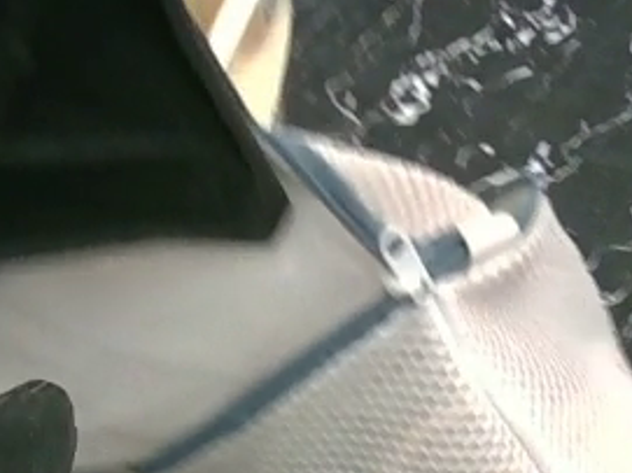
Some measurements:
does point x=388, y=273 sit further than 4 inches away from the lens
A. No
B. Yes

B

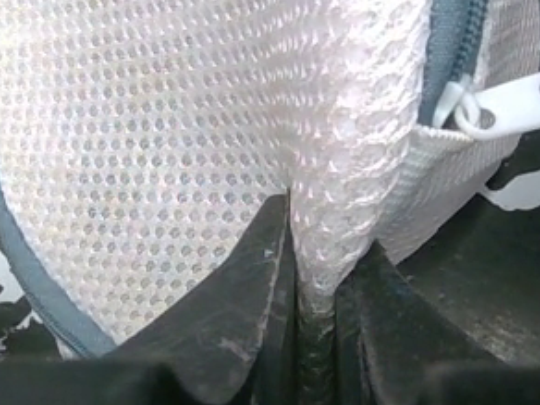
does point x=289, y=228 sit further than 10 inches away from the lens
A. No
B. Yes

A

